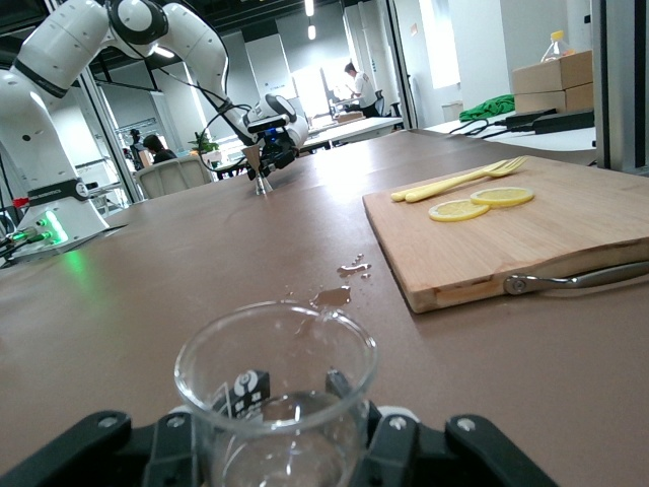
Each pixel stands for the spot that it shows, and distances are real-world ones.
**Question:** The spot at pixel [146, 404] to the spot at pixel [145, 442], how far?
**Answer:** 0.160 meters

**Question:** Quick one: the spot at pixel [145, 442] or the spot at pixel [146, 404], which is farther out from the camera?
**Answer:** the spot at pixel [146, 404]

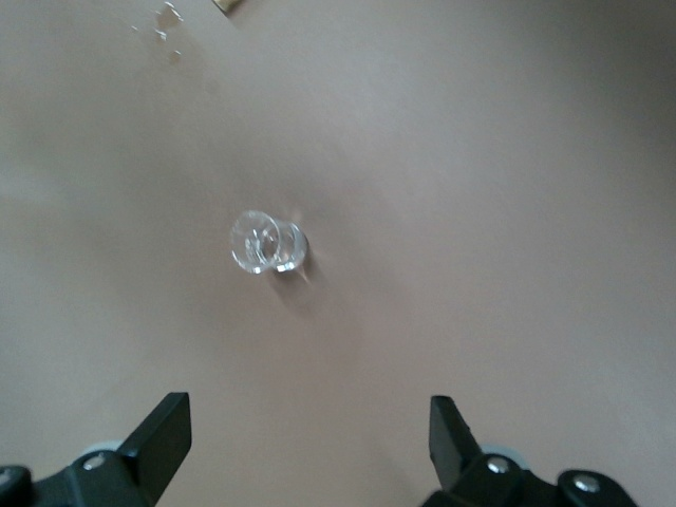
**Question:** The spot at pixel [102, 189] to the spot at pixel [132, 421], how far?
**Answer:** 0.267 meters

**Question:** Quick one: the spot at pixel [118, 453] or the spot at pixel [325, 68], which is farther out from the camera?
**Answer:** the spot at pixel [325, 68]

